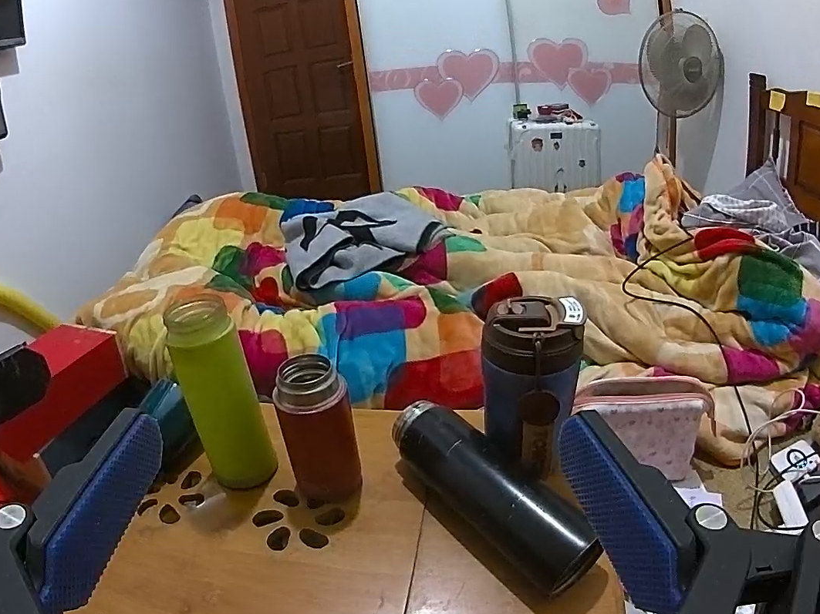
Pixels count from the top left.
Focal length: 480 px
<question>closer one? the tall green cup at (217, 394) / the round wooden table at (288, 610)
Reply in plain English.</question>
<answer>The nearer to the camera, of the tall green cup at (217, 394) and the round wooden table at (288, 610), is the round wooden table.</answer>
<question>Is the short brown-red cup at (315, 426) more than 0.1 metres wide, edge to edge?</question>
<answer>Nope</answer>
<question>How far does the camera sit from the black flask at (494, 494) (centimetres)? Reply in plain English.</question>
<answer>From where the picture was taken, the black flask at (494, 494) is about 31.6 centimetres away.</answer>
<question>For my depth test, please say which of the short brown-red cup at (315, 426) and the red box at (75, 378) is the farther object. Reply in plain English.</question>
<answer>Between the short brown-red cup at (315, 426) and the red box at (75, 378), the greater distance from the camera belongs to the red box.</answer>
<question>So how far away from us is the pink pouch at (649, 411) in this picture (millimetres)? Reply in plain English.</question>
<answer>From the lens, the pink pouch at (649, 411) is about 493 millimetres away.</answer>
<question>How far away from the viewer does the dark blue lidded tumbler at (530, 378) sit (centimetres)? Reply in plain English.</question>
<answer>Relative to the camera, the dark blue lidded tumbler at (530, 378) sits at a depth of 32.9 centimetres.</answer>
